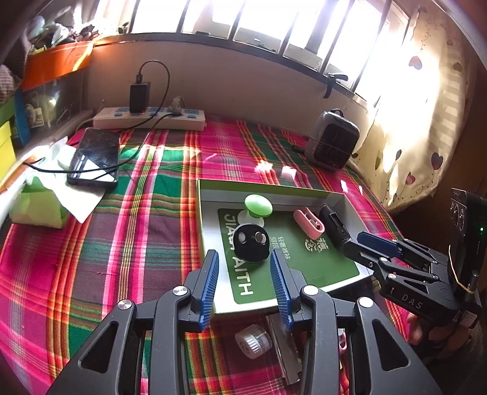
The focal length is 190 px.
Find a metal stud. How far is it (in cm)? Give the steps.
Pixel: (252, 242)
Edges: (250, 224), (250, 262)
Span in pixels = 262 - 224 = 38 px
Actual span ≈ 4.0 cm
Depth = focal length · actual span / span in pixels = 190 · 4.0 / 38 = 20.0 cm
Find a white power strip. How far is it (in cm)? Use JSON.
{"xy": [149, 121], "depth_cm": 32.3}
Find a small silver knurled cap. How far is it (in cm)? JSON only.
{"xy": [253, 339], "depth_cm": 11.5}
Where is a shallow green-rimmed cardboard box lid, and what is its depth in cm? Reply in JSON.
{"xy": [262, 185], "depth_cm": 23.7}
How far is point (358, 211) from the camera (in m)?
0.342
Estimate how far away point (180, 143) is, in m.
0.319
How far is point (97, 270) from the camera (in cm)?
13.2
